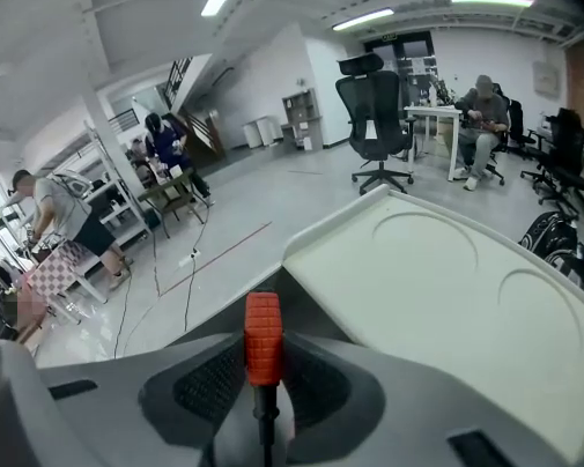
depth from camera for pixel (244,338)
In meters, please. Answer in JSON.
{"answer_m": 0.088}

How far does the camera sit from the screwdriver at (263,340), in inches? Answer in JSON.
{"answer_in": 3.5}

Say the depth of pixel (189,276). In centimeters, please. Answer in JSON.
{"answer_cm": 122.1}

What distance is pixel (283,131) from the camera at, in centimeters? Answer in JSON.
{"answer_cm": 350.2}

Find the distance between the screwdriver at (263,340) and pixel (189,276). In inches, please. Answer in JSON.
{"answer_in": 55.8}

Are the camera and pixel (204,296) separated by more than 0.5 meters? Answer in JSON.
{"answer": true}

